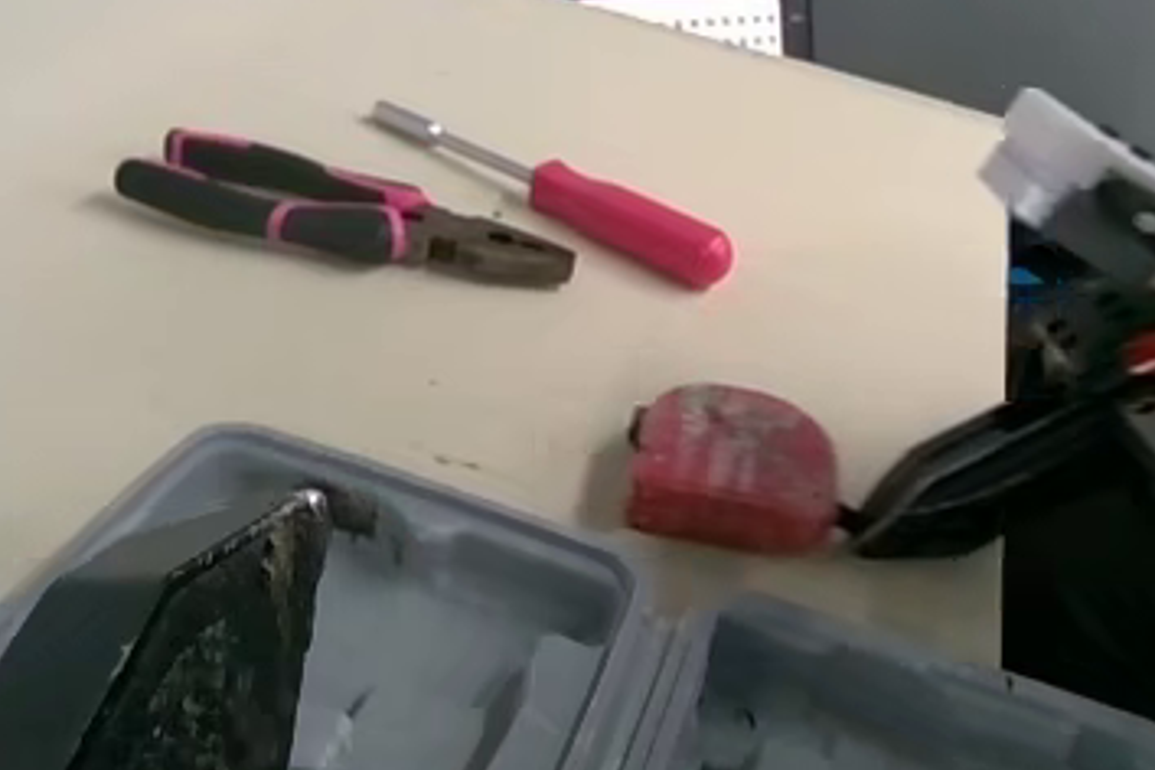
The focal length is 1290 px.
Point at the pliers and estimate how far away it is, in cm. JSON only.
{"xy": [236, 187], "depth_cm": 43.3}
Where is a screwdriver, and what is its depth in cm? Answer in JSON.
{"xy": [615, 213], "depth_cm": 45.3}
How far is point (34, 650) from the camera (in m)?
0.07
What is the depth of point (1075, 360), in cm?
32.2
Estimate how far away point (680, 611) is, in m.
0.31
